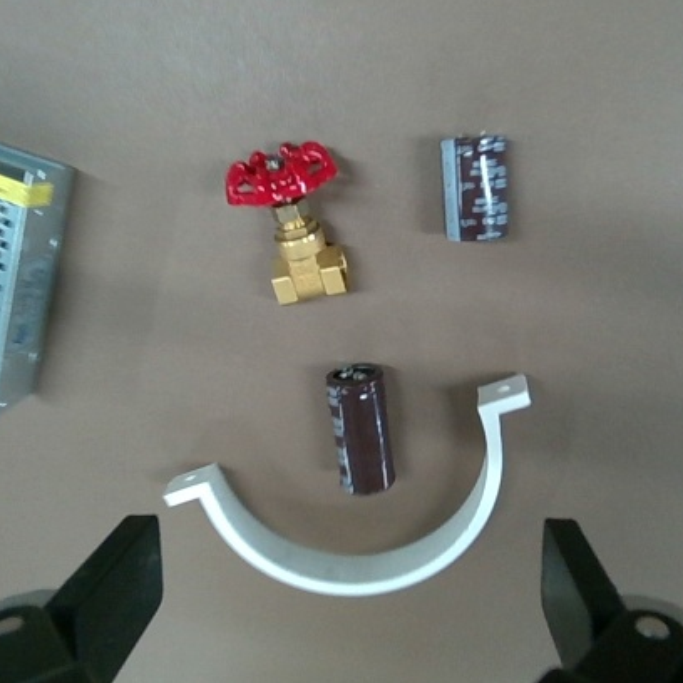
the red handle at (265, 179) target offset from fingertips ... Left 4.4 cm, up 10.7 cm and forward 12.4 cm
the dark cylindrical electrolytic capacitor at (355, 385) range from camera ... 32.0 cm
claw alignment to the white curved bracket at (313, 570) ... Left 3.4 cm and down 10.1 cm
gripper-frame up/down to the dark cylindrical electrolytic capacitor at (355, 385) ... Up 1.0 cm
